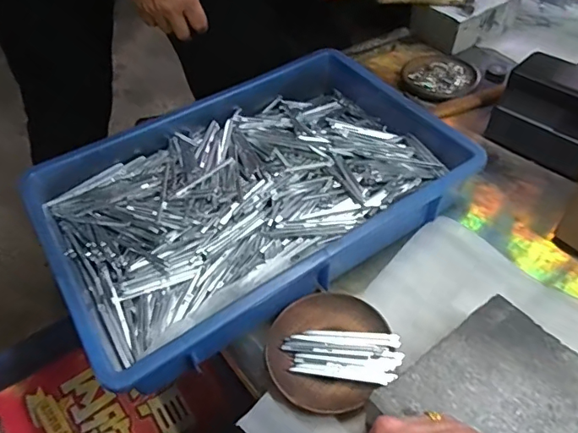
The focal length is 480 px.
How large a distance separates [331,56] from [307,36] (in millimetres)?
393

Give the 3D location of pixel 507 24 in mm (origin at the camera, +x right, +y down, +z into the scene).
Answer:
(367, -321, 807)

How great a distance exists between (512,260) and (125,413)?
1.848ft

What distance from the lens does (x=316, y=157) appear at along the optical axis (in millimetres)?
566

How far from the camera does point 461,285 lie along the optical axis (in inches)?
19.39

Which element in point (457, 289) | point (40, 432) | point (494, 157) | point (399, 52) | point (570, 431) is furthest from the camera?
point (399, 52)

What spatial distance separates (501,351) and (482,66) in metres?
0.500

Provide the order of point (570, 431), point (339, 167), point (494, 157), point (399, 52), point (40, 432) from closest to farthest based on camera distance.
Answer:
point (570, 431) < point (339, 167) < point (494, 157) < point (40, 432) < point (399, 52)

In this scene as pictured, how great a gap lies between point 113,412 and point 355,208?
47.6 centimetres

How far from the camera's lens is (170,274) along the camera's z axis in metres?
0.496

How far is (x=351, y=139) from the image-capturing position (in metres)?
0.577

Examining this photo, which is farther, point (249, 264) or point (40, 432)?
point (40, 432)

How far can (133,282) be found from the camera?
1.596ft

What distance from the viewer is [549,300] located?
476 mm

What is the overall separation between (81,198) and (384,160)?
0.346 metres

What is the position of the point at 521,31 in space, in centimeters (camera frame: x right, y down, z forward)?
(39.6, -31.4, 81.7)

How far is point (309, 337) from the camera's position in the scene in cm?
45.5

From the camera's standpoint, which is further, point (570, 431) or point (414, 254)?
point (414, 254)

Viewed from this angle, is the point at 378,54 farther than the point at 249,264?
Yes

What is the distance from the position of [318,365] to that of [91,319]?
0.689 ft

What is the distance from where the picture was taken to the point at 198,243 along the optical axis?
1.693 feet

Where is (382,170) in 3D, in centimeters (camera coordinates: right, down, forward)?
(10.6, -5.2, 54.5)

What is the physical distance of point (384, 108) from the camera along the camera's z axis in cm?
60.9
